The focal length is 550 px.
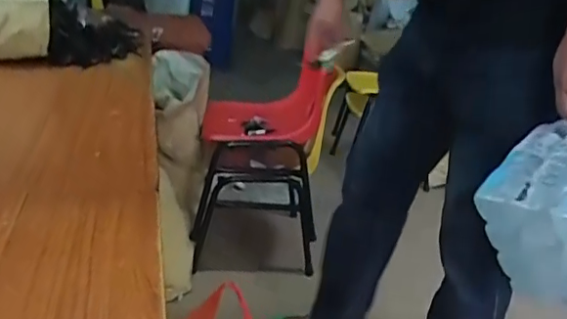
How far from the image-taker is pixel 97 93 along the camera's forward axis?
3.523ft

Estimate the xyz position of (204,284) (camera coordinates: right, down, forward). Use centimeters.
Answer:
(-21.6, 34.2, 152.3)

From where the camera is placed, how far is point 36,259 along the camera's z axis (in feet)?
1.831

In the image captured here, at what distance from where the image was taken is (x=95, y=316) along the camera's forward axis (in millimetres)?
484

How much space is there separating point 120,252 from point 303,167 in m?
0.955

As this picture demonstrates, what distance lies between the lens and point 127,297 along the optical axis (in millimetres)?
511

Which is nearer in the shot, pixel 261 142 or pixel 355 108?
pixel 261 142

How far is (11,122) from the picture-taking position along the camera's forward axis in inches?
34.46

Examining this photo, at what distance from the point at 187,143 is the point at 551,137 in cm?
97.1

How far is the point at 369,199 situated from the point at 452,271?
0.308 m

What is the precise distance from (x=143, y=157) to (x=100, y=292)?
31.0 cm

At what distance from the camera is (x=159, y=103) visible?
1402mm

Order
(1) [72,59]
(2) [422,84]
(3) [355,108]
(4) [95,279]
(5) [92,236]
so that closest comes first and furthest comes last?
(4) [95,279] < (5) [92,236] < (2) [422,84] < (1) [72,59] < (3) [355,108]

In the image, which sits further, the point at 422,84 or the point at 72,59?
the point at 72,59

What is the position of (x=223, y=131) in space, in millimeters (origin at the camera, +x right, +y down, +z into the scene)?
(-169, -78, 1560)

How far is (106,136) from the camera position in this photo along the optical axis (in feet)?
2.868

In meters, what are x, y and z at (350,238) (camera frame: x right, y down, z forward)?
(0.158, 0.186, 1.308)

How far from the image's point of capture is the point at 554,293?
0.792 meters

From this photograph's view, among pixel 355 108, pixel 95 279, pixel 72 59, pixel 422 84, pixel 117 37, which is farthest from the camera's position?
pixel 355 108

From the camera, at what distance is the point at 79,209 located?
0.656 meters

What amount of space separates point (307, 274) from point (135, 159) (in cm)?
89.6

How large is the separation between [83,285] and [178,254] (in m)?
0.964

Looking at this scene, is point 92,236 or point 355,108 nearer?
point 92,236
